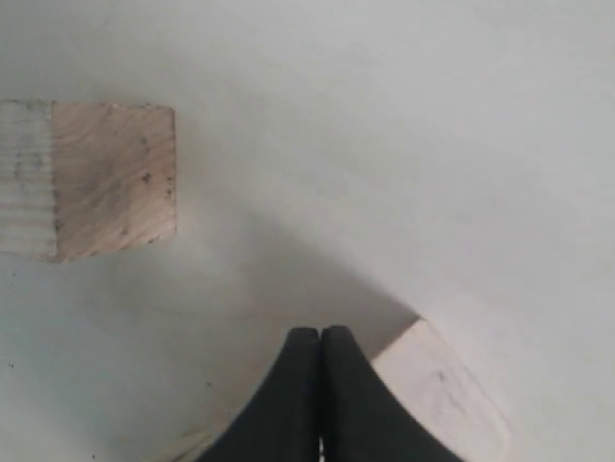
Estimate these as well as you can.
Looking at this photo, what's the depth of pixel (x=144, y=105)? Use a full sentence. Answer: Along the camera's viewing axis, pixel (x=144, y=105) is 20.5 centimeters out.
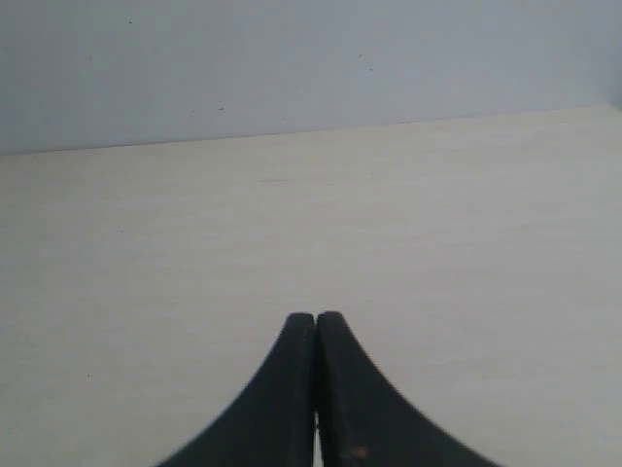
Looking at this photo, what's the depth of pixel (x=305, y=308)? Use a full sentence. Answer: Along the camera's viewing axis, pixel (x=305, y=308) is 38.2 centimeters out.
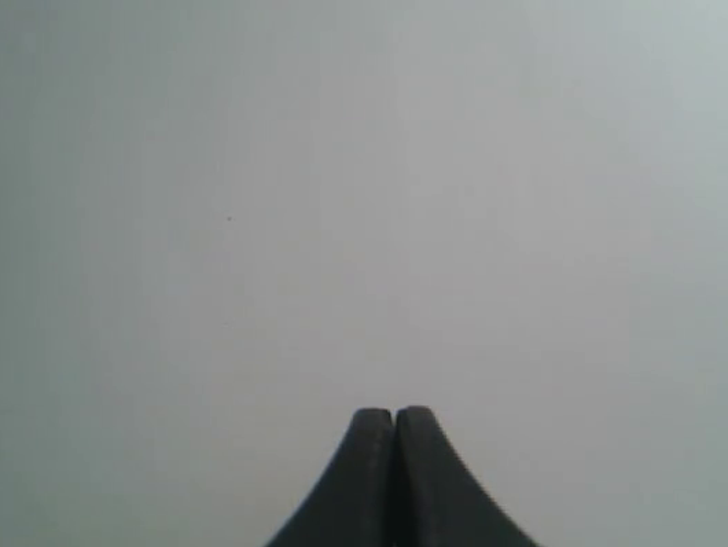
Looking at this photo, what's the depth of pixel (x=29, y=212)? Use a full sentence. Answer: Along the camera's viewing axis, pixel (x=29, y=212) is 67.7 centimeters out.
